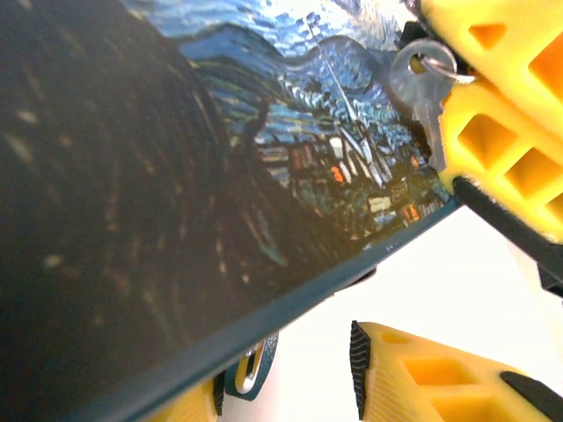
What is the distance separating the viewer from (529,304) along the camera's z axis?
0.385 meters

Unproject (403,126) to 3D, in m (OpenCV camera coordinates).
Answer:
(0.030, -0.021, 0.087)

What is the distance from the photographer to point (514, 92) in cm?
6.4

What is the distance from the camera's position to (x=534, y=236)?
78mm

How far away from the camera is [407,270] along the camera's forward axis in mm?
220

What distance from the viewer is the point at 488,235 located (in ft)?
1.265

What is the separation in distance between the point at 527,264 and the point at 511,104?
49.6 centimetres

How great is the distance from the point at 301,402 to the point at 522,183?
101 millimetres

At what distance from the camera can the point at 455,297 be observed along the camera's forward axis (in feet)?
0.832

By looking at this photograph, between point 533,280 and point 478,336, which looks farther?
point 533,280

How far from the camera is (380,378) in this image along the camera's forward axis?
0.068 meters

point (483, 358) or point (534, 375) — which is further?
point (534, 375)

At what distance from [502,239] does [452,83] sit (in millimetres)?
424

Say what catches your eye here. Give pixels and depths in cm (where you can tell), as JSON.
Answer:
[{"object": "silvery key", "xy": [422, 83], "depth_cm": 7.6}, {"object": "small teal padlock", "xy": [253, 373]}]

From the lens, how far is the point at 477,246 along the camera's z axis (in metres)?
0.338

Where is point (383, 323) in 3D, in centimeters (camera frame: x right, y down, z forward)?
(5.2, 5.9, 17.9)

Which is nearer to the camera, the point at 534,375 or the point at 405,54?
the point at 405,54
